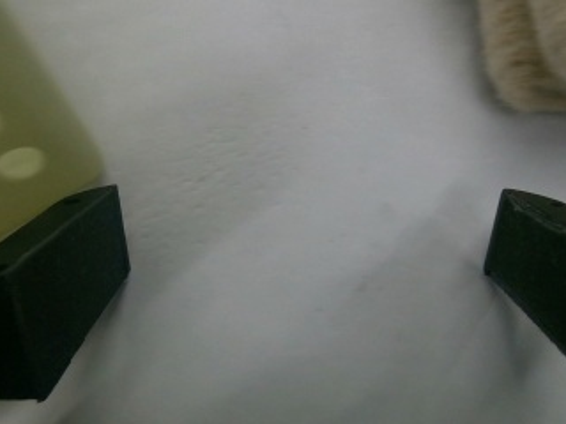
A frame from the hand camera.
At what distance from the camera does point (517, 225) appear?
Options: 7.8 cm | 11.3 cm | 5.4 cm | 16.3 cm

7.8 cm

Compared with point (497, 138), is point (349, 386) closer to the camera?
Options: Yes | No

Yes

what is distance of point (503, 354) to the camera
Options: 9.4 cm | 13.6 cm | 6.6 cm | 19.5 cm

9.4 cm

Say how far point (497, 138) is from point (122, 179).
Options: 11.4 cm | 44.1 cm | 17.9 cm | 28.1 cm

11.4 cm

